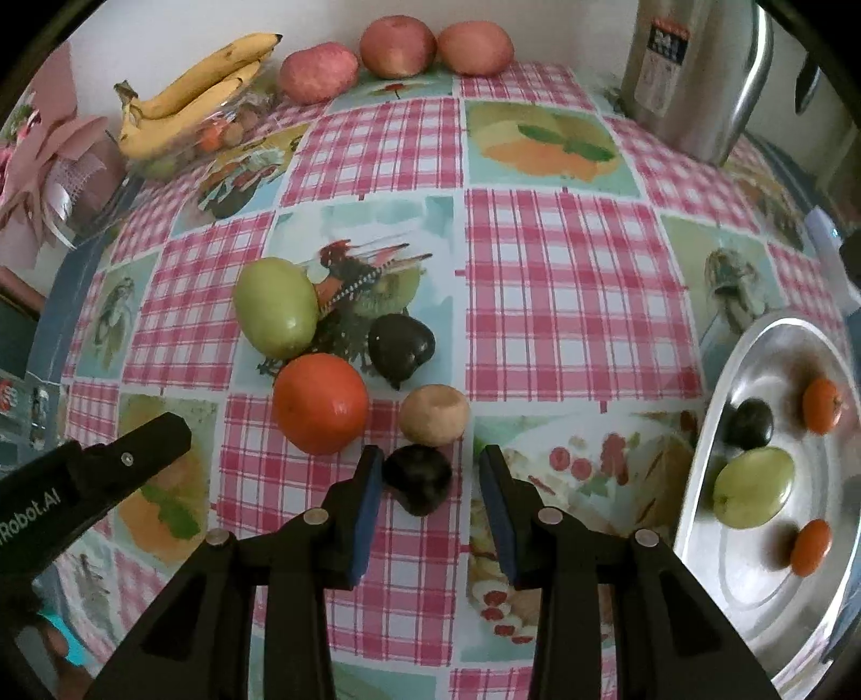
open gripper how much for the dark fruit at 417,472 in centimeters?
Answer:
2.5
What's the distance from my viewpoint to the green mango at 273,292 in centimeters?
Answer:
12.4
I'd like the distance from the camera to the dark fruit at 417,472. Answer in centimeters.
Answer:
11.0
